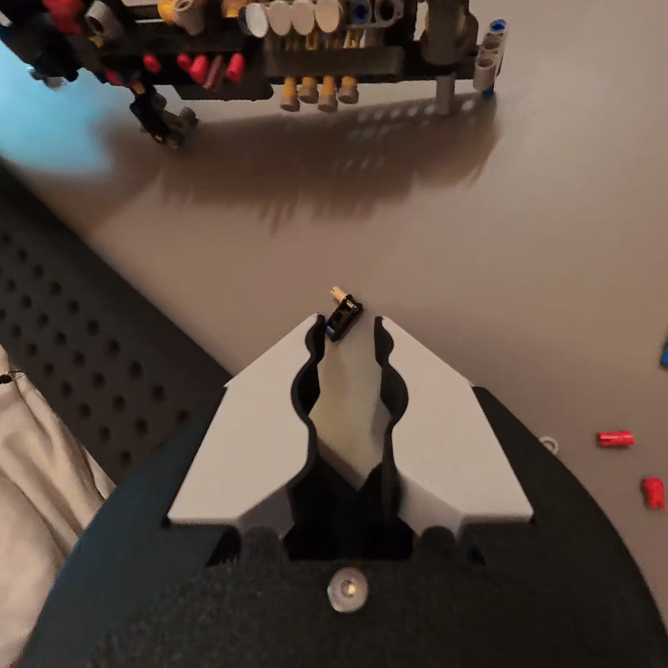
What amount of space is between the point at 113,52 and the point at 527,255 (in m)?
0.19

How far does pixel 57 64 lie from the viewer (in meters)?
0.18

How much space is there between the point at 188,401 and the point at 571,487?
17.2cm

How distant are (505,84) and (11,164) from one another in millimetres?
354

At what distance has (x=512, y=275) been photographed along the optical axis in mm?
139

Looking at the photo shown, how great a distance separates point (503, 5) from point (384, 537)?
230 mm

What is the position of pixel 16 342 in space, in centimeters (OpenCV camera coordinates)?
(-21.4, 0.8, 24.5)

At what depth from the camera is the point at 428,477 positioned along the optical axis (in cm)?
6.7

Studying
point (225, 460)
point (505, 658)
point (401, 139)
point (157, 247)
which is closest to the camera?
point (505, 658)

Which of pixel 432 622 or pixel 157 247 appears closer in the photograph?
pixel 432 622

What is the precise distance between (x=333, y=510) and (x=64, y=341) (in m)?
0.20

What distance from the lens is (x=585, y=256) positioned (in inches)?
5.04

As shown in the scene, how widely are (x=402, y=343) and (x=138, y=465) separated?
0.563 feet

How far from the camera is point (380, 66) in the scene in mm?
123

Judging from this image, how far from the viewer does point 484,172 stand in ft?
0.48

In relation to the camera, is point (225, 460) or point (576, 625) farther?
point (225, 460)

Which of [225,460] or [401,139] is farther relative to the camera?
[401,139]

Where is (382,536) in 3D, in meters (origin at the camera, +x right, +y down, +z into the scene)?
(0.022, 0.090, 0.143)

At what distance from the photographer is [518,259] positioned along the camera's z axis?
0.14m

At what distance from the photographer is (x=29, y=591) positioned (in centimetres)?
20.6

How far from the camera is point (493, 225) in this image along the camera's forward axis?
14.3 cm

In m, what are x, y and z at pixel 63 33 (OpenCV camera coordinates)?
(-0.123, -0.137, 0.174)

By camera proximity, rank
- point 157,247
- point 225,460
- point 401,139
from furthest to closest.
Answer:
1. point 157,247
2. point 401,139
3. point 225,460
